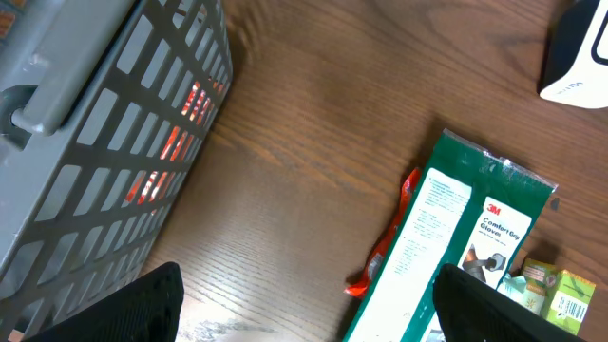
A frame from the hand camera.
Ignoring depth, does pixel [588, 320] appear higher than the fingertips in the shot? No.
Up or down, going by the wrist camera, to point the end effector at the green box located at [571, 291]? Down from the camera's view.
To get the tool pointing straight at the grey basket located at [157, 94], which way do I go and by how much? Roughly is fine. 3 in left and 1 in up, roughly.
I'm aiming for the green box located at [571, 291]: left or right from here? Should be right.
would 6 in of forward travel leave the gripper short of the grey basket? no
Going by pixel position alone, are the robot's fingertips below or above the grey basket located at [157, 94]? The robot's fingertips appear below the grey basket located at [157, 94] in the camera image.
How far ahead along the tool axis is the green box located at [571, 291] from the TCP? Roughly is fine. Around 6 in forward.
